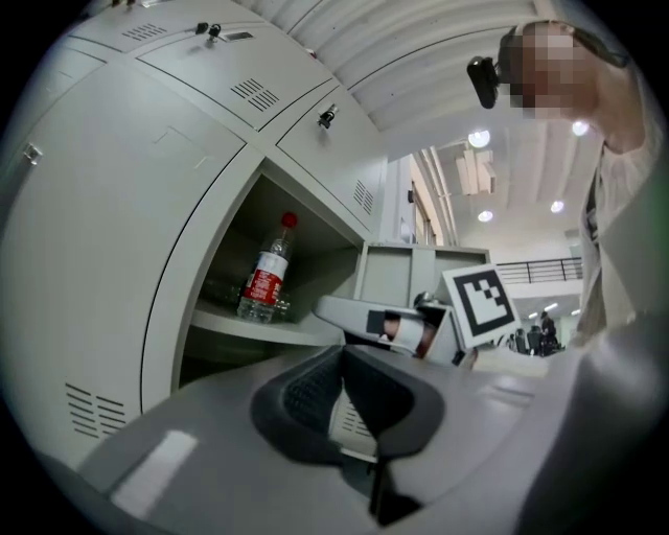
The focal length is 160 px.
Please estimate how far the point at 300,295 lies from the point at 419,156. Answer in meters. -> 4.47
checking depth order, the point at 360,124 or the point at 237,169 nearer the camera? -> point at 237,169
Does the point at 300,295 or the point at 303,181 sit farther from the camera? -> point at 300,295
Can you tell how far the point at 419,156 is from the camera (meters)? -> 3.16
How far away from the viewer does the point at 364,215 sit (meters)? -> 0.34
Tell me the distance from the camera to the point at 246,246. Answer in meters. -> 0.50
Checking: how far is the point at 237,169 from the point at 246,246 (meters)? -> 0.41
